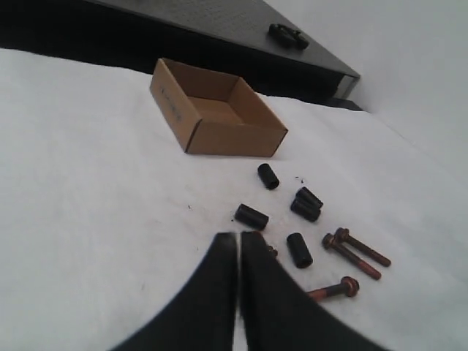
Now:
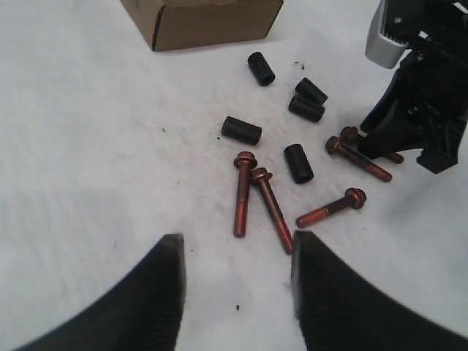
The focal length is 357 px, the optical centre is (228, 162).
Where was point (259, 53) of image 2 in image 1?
[267, 165]
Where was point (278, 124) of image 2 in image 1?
[282, 219]
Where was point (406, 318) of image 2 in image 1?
on the gripper
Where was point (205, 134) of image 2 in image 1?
[222, 215]
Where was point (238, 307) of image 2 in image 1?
hidden
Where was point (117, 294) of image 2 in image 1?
on the gripper
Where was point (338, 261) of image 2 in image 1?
on the gripper
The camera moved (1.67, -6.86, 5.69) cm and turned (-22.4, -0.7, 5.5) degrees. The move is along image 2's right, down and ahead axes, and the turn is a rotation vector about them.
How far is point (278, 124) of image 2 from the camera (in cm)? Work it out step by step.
Match in image 1: (282, 219)
Lens distortion: small
Without the rotation = (282, 219) rotated by (22.4, 0.7, -5.5) degrees = (286, 72)
Disparity in y = 72 - 124 = -52 px
Pixels from centre = 72 - 162 = -90 px
Depth = (focal length * move down - pixels from centre * move ahead) / disparity = (357 * (-6.86) - (-90) * 5.69) / (-52) = (-2449.02 - (-512.1)) / (-52) = -1936.92 / (-52) = 37.2 cm
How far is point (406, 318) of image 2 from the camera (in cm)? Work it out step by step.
Match in image 1: it moves with the camera, so can't triangulate
Depth by eye ~ 7.0 cm
